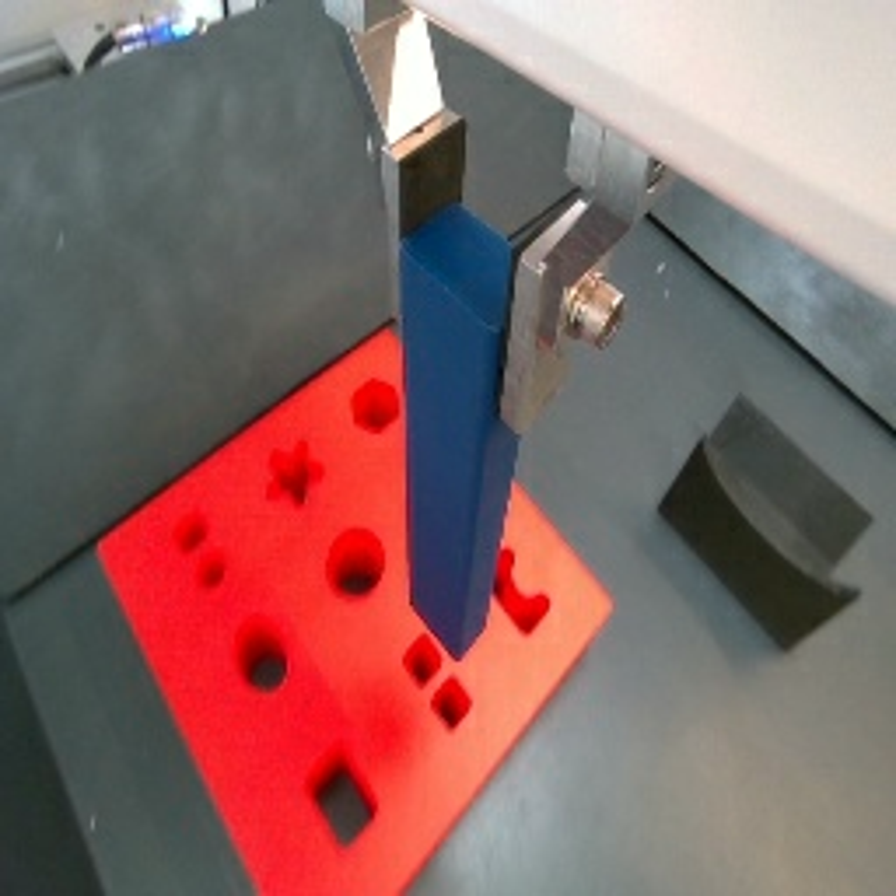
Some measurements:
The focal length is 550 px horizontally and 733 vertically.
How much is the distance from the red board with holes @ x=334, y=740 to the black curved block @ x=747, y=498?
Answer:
35.8 centimeters.
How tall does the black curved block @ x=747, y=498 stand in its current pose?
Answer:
6.3 centimeters.
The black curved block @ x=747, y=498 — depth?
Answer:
44.9 centimeters.
